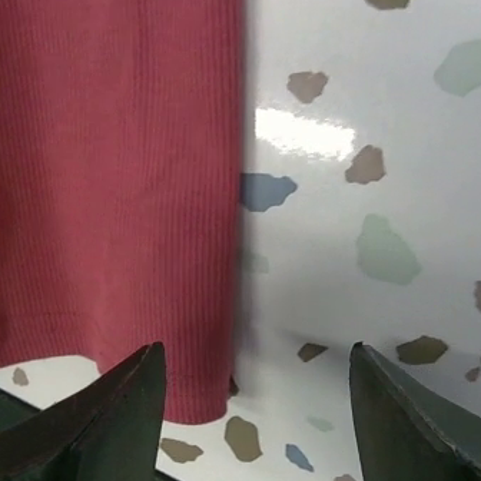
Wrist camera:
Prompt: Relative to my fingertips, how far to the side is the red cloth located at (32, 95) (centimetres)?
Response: 6.6 cm left

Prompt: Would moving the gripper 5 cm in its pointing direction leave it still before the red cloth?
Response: Yes

